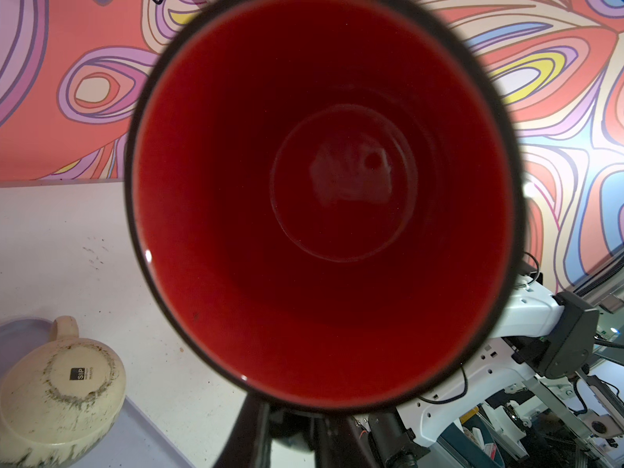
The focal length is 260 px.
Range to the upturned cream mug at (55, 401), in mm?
Approximately 198 mm.
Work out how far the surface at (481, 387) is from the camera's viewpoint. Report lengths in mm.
Approximately 400 mm.
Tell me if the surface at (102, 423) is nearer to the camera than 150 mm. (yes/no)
No.
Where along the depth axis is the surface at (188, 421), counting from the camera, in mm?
Approximately 346 mm.
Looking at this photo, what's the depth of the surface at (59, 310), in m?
Approximately 0.324 m.
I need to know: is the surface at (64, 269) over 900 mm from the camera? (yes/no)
No.
